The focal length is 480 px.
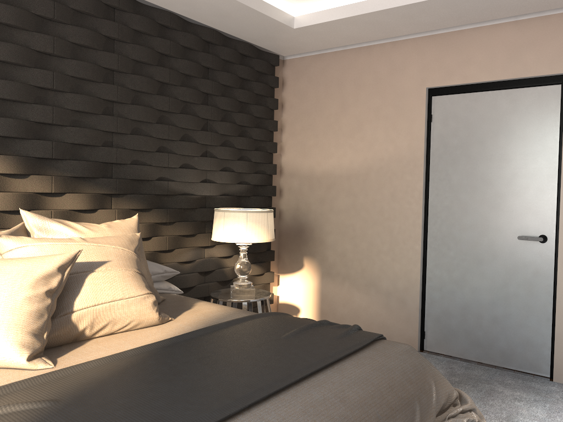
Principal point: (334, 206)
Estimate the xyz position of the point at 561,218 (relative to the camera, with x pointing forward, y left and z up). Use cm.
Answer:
(326, -153, -8)

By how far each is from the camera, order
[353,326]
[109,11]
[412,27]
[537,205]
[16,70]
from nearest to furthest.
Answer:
[353,326] → [16,70] → [109,11] → [537,205] → [412,27]

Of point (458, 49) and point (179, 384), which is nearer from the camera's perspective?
point (179, 384)

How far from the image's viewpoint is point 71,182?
291cm

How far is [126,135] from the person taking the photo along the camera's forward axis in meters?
3.20

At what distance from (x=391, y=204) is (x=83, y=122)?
2303 mm

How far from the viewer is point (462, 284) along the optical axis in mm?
3706

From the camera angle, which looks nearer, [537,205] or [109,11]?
[109,11]

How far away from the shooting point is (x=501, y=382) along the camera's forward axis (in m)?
3.26

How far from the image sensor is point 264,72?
4.29m

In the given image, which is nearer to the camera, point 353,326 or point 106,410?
point 106,410

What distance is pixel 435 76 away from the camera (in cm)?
376

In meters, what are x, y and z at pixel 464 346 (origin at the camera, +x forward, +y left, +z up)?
(3.70, -0.99, -1.07)

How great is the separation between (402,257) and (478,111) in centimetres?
128

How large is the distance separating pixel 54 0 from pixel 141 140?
3.07ft

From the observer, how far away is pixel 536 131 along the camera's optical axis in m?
3.40

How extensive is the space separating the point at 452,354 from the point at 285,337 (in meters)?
2.15

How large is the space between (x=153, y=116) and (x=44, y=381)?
7.31 feet

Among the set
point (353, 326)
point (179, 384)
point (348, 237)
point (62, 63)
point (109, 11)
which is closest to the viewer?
point (179, 384)

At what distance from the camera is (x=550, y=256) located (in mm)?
3353

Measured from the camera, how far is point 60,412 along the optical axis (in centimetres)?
130

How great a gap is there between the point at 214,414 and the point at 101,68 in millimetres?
2482

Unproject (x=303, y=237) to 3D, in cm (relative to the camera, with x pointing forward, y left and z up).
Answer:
(449, 29, -29)
